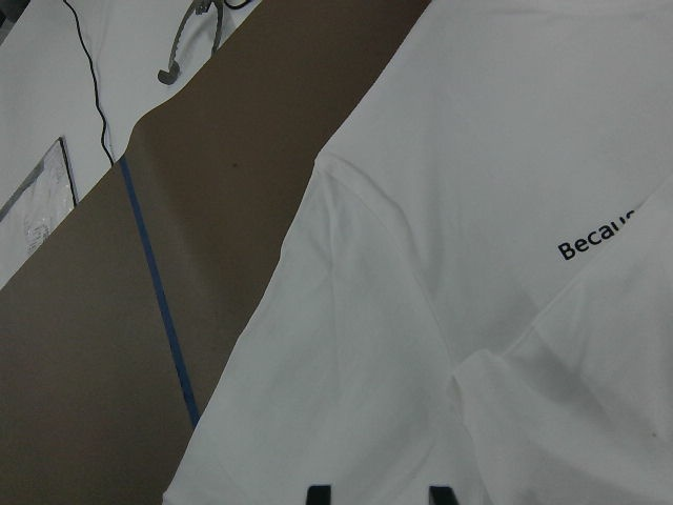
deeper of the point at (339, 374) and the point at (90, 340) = point at (90, 340)
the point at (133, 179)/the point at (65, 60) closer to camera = point at (133, 179)
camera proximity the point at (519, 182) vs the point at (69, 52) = point at (519, 182)
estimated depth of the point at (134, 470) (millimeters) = 397
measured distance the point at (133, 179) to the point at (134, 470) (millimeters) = 263
